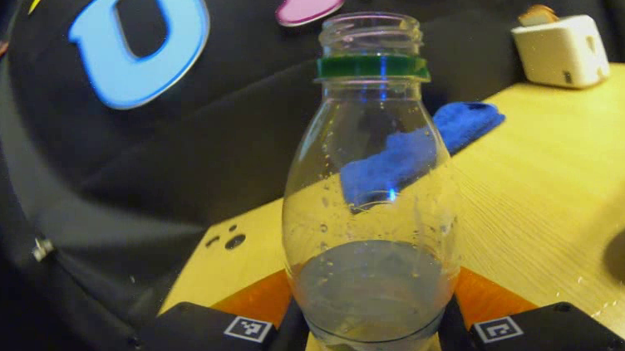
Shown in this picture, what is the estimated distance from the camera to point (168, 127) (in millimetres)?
438

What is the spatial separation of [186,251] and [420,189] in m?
0.624

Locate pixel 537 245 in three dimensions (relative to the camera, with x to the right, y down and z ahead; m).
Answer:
(0.200, 0.085, 0.174)

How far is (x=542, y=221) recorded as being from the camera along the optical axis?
0.622 feet

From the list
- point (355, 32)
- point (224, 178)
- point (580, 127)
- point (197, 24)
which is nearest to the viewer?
point (355, 32)

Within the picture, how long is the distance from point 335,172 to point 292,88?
1.235 feet

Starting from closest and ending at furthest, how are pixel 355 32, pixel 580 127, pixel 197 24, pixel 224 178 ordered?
1. pixel 355 32
2. pixel 580 127
3. pixel 197 24
4. pixel 224 178

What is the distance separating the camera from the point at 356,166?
0.246ft

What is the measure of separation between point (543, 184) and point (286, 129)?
0.402m

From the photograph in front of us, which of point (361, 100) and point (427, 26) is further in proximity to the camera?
point (427, 26)

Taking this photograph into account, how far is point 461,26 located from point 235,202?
59.4cm

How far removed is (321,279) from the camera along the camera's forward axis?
0.086 metres

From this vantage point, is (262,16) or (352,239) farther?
(262,16)

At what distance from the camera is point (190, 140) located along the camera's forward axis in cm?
45.3

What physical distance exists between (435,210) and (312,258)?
0.044 m

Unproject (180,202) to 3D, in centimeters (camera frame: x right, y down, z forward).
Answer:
(-28.4, 7.4, 52.0)

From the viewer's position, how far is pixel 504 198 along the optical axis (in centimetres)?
25.1

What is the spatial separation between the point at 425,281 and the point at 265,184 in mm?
453

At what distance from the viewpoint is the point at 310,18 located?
1.168ft

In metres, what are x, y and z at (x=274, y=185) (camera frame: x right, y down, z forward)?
(-0.074, 0.023, 0.515)

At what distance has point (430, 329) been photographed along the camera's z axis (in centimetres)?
8.2

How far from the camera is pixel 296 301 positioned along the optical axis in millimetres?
100

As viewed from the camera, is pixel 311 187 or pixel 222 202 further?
pixel 222 202
